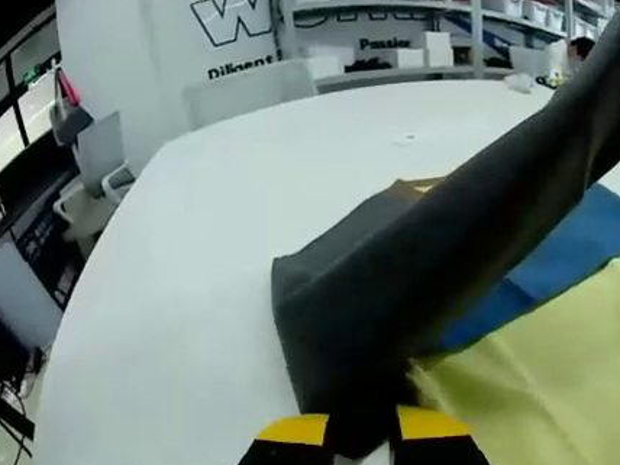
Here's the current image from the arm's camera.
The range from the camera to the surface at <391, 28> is 234.1 cm.
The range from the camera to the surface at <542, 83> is 98.5 cm.
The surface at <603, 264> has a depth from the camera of 14.8 cm.
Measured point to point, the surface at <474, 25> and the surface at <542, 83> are 137.8 cm apart.
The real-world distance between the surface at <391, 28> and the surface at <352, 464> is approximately 309.8 cm.
